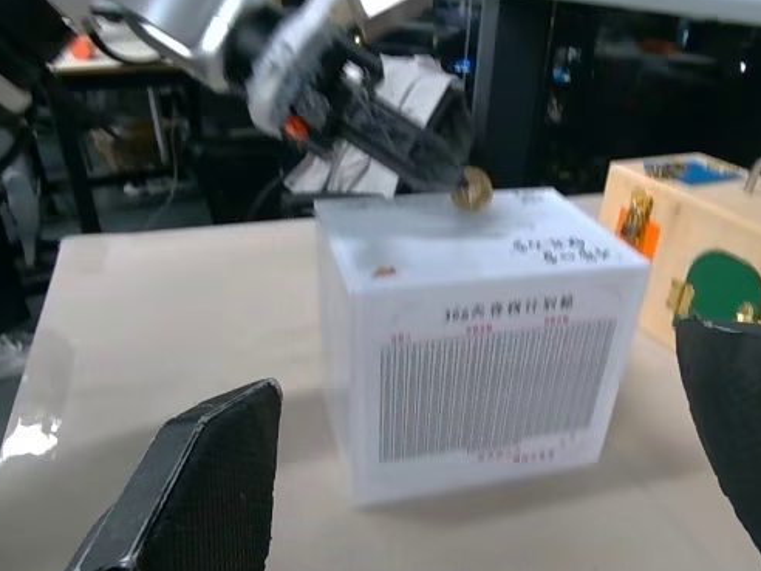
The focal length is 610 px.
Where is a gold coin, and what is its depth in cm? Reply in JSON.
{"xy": [474, 195], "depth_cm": 35.6}
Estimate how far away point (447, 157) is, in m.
0.327
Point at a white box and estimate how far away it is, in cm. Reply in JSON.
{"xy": [477, 331], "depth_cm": 30.5}
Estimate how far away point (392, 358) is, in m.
0.301
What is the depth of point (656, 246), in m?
0.486
